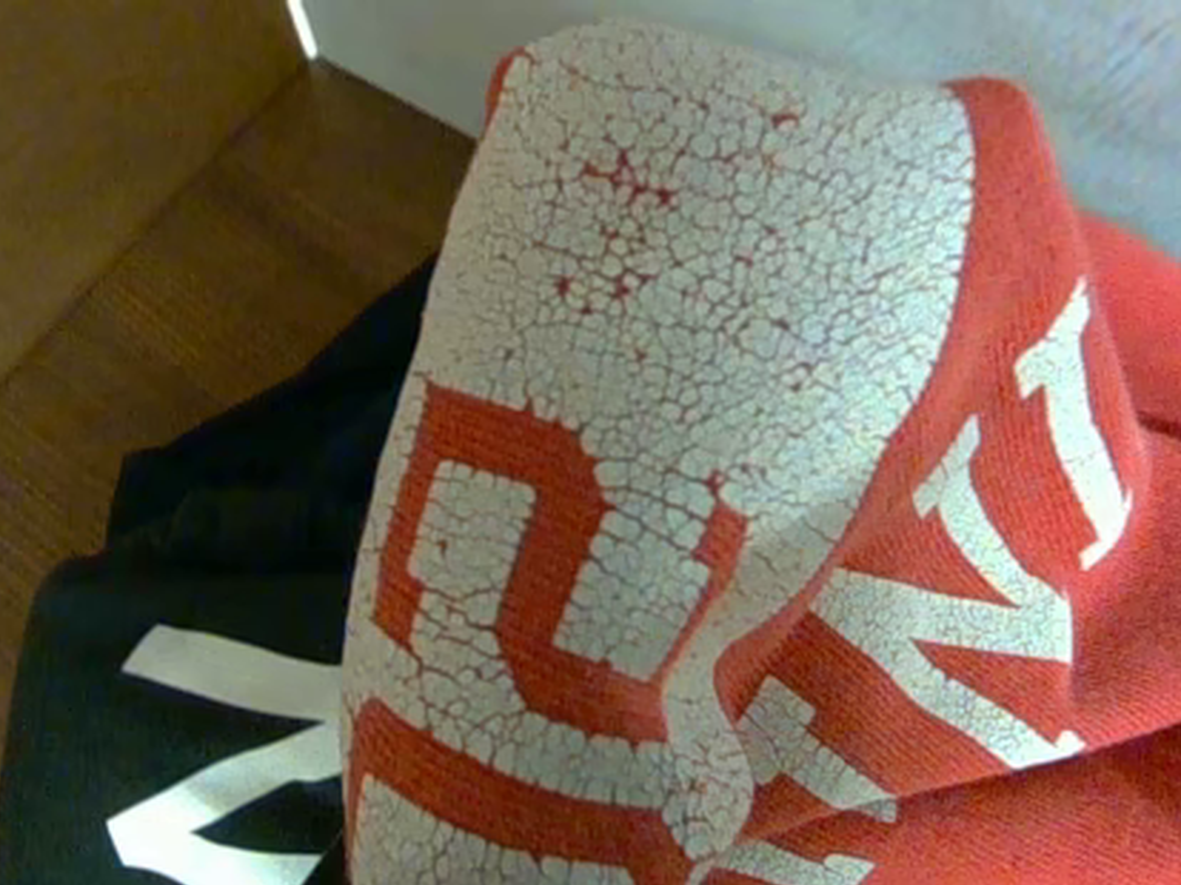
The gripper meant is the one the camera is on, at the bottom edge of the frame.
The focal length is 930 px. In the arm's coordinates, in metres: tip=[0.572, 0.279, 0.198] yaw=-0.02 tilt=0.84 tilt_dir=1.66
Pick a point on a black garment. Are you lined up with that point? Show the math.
Black garment: pixel (183, 772)
Going straight down, the gripper lands at: (554, 869)
Gap right in the image ≈ -0.081 m
Gap up in the image ≈ 0.018 m
Image right, in the arm's axes = (cos(yaw), sin(yaw)) = (cos(-0.02), sin(-0.02)) = (1.000, -0.020)
Image up, in the arm's axes = (-sin(yaw), cos(yaw)) = (0.020, 1.000)
Move = gap right × image right + gap up × image up = -0.081 × (1.000, -0.020) + 0.018 × (0.020, 1.000) = (-0.081, 0.020) m
Goal = tip + move = (0.572, 0.279) + (-0.081, 0.020) = (0.491, 0.299) m
Distance to move = √((-0.081)² + 0.020²) = 0.083 m
Lined up (within 0.02 m)? 0.083 ≥ 0.02, so no
